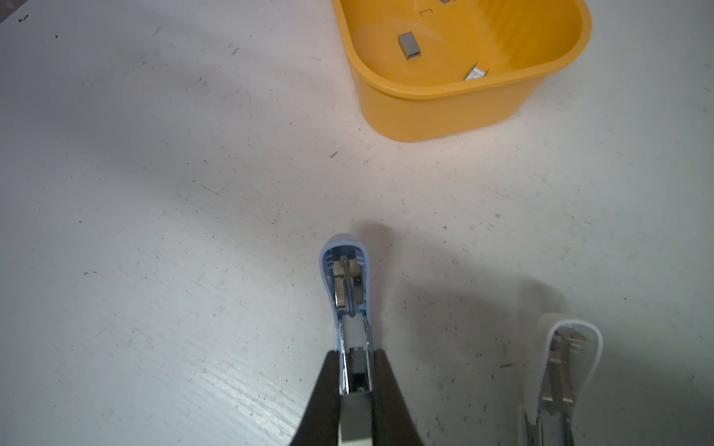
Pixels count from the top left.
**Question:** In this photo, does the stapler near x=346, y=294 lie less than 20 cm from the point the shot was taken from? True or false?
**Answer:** true

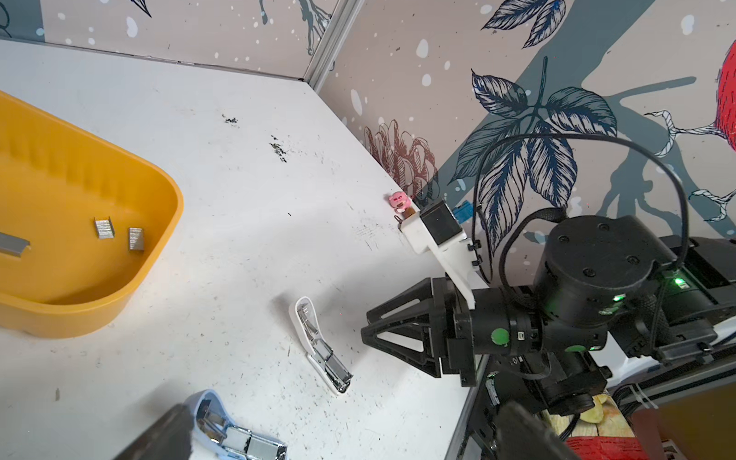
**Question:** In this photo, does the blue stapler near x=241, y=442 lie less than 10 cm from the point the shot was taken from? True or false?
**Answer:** false

